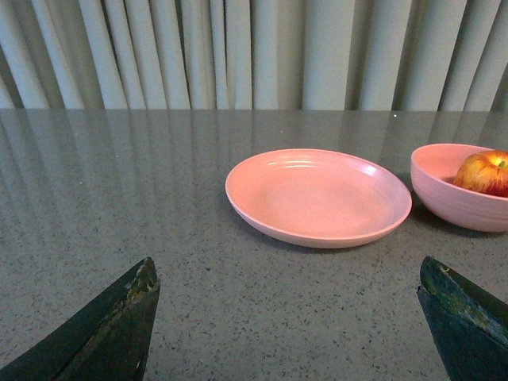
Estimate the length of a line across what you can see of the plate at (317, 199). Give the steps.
Real size ≈ 18.3 cm
Edge pixels: (228, 198), (411, 198)
Size in pixels = 411 - 228 = 183 px
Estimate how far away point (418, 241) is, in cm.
30.0
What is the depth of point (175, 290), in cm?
24.3
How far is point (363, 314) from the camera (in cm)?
22.4
